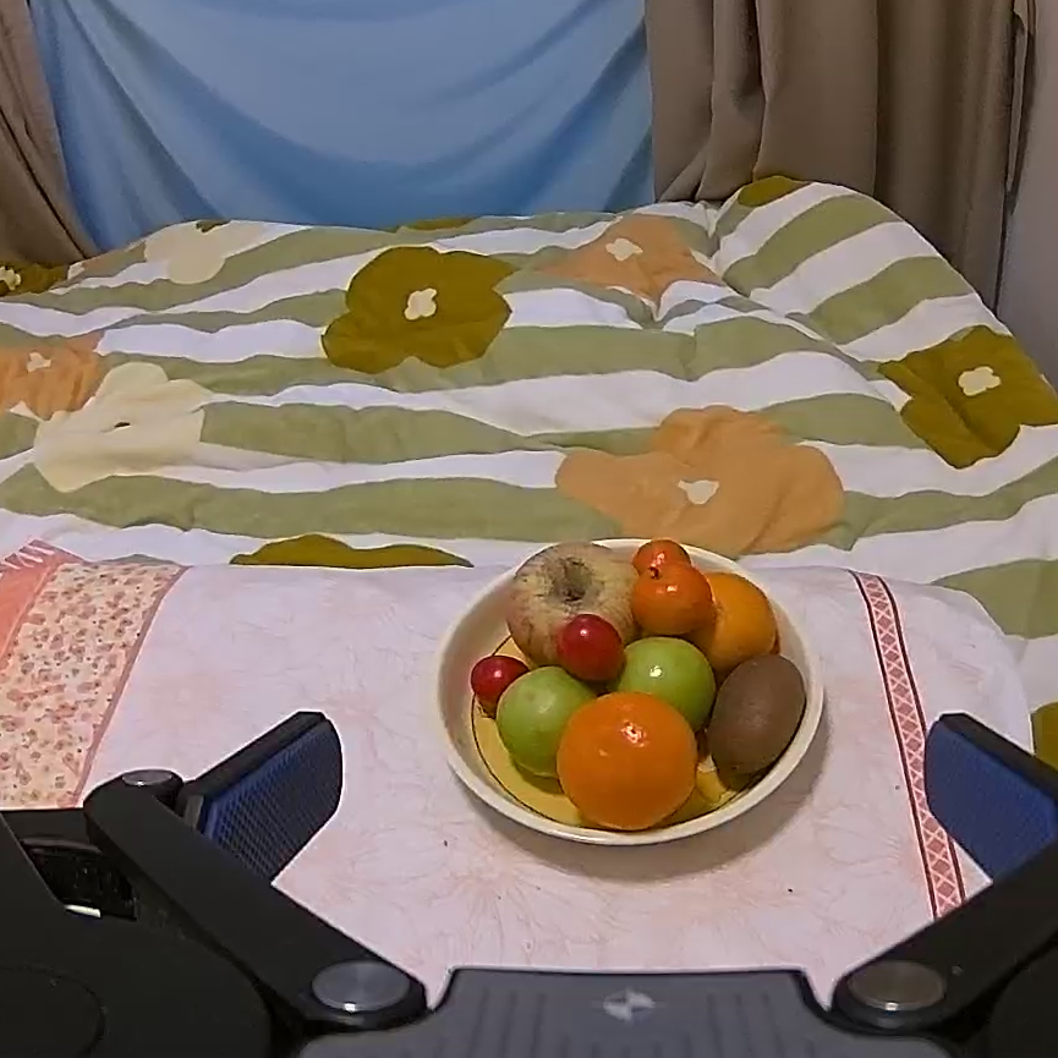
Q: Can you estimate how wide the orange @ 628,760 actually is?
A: 6.1 cm
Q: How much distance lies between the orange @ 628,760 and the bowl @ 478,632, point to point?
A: 15.1 cm
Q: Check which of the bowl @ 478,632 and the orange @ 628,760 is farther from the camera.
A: the bowl
